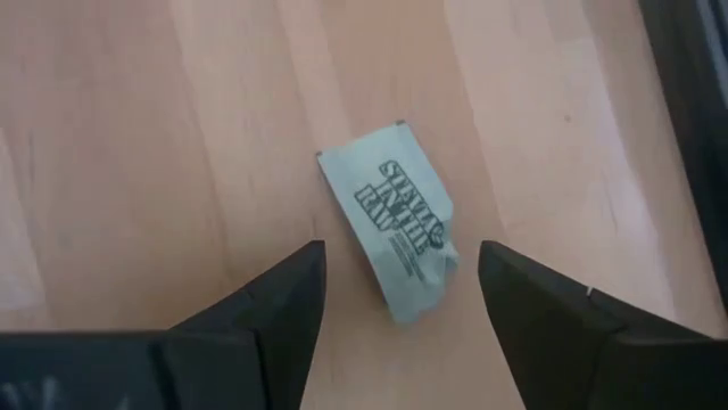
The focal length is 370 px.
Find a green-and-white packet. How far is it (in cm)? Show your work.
Position in the image: (393, 198)
Endpoints: (363, 137), (441, 298)
Span in pixels = √((441 − 363)² + (298 − 137)²) = 179 px
Actual span ≈ 5.7 cm
Distance = focal length × actual span / span in pixels = 370 × 5.7 / 179 = 11.8 cm
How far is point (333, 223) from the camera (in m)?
0.12
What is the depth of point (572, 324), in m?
0.07
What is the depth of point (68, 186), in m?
0.10
